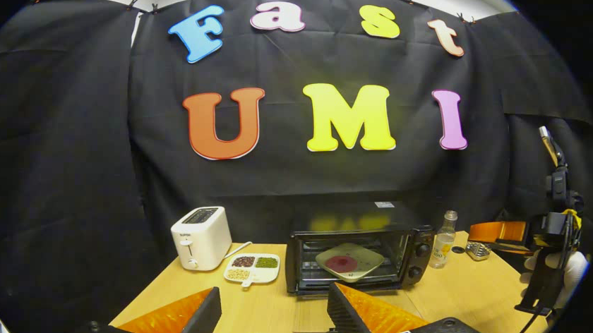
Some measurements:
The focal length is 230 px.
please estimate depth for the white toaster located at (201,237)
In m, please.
0.517 m or so.

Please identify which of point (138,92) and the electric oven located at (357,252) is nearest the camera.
The electric oven located at (357,252) is the nearer one.

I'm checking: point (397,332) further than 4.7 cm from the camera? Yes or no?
yes

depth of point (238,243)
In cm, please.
The depth is 78.9 cm.

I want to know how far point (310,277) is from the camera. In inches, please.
Its depth is about 18.1 in.

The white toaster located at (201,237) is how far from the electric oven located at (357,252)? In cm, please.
Somewhere around 40.7 cm.

